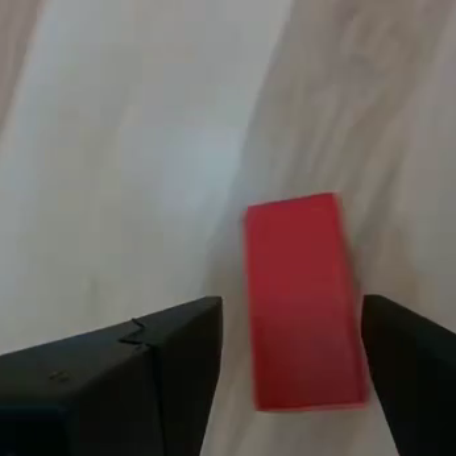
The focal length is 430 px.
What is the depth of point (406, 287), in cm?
13.1
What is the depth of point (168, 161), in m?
0.147
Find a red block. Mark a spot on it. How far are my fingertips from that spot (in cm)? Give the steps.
Where the fingertips would meet: at (291, 316), depth ≈ 11.0 cm
Red block: at (302, 287), depth ≈ 12.1 cm
Ahead = object depth − fingertip depth = 12.1 − 11.0 = 1.1 cm
Right of the fingertips ≈ 0.4 cm
Down from the fingertips ≈ -0.6 cm
Distance = √(ahead² + right² + down²) = √(1.1² + 0.4² + (-0.6)²) = 1.3 cm
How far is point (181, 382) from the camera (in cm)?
7.1
